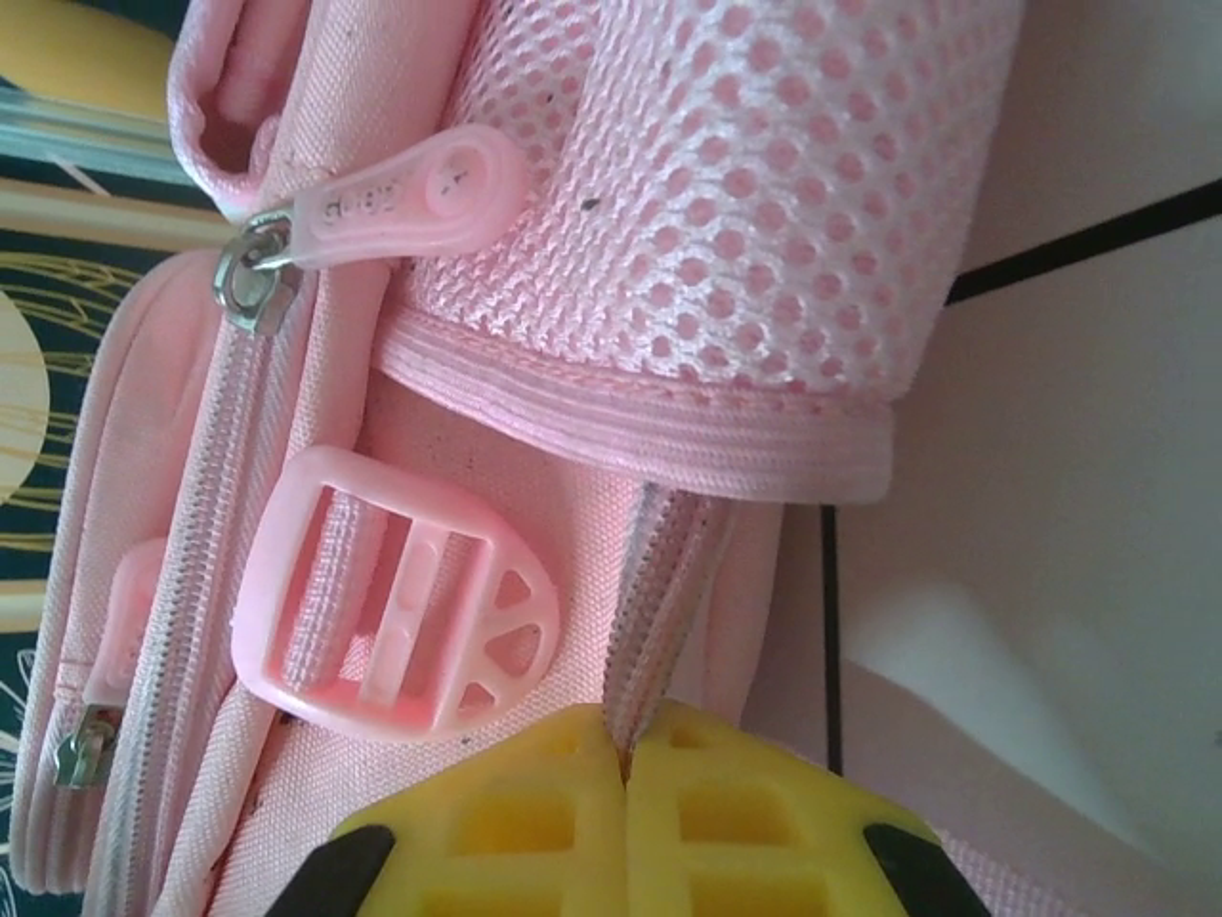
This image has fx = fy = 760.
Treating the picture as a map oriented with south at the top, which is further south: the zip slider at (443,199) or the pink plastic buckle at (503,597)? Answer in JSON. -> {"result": "the zip slider"}
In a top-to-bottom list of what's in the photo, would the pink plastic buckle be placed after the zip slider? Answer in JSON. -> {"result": "yes"}
